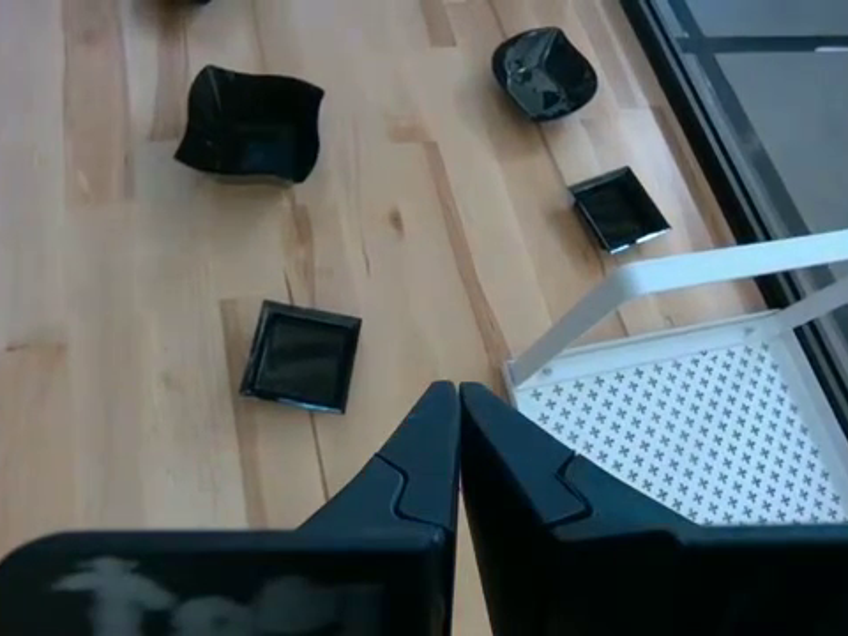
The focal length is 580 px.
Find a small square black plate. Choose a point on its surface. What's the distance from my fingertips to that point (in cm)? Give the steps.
Where the fingertips would meet: at (471, 413), depth ≈ 10.9 cm
Small square black plate: at (302, 350), depth ≈ 35.4 cm
Forward = object depth - fingertip depth = 35.4 - 10.9 = 24.5 cm
Right of the fingertips ≈ -8.0 cm
Down from the fingertips ≈ 0.3 cm
Total distance = sqrt(forward^2 + right^2 + down^2) = sqrt(24.5^2 + (-8.0)^2 + 0.3^2) = 25.8 cm
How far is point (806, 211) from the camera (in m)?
1.690
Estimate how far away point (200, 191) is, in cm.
39.2
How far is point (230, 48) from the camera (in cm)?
44.5
